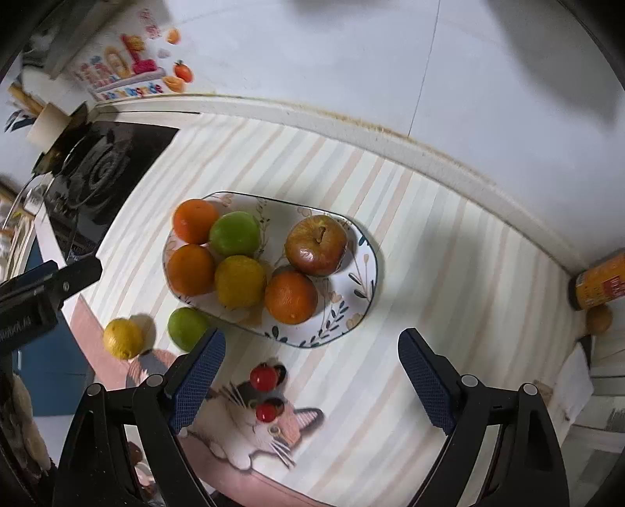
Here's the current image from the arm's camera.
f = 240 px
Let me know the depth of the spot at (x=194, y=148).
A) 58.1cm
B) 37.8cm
B) 37.8cm
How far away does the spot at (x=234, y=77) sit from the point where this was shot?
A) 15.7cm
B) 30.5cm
B) 30.5cm
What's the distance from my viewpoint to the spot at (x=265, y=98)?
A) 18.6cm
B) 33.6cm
B) 33.6cm
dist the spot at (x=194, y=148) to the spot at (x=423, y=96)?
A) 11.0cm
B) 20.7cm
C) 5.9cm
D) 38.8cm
D) 38.8cm
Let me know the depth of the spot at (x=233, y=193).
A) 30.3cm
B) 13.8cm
A) 30.3cm
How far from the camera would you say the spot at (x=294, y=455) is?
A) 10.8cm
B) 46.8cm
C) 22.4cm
C) 22.4cm
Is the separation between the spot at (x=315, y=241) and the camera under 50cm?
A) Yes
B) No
A) Yes
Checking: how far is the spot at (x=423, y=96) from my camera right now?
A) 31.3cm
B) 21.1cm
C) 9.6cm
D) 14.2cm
B) 21.1cm
